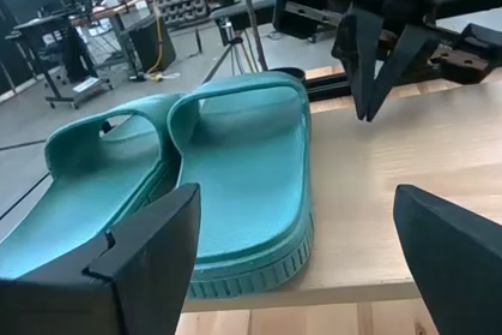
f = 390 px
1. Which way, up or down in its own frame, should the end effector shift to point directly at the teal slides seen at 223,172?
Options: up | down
down
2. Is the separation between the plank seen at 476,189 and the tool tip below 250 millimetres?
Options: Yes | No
Yes
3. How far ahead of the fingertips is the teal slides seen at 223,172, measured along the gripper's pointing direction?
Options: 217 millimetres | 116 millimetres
116 millimetres
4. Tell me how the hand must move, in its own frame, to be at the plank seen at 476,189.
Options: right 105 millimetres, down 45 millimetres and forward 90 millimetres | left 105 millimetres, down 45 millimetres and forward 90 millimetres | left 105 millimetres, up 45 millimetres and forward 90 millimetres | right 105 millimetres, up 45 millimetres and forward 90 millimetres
right 105 millimetres, down 45 millimetres and forward 90 millimetres
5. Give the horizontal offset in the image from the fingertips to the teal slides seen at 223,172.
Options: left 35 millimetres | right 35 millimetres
left 35 millimetres
